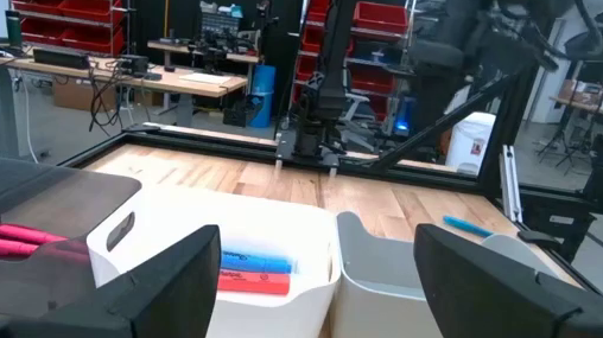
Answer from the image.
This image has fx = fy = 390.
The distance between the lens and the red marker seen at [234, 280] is 380 millimetres.
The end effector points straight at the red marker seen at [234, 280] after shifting 63 millimetres to the left and 170 millimetres down.
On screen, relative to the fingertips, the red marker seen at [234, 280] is lower.
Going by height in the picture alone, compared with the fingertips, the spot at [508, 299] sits lower.
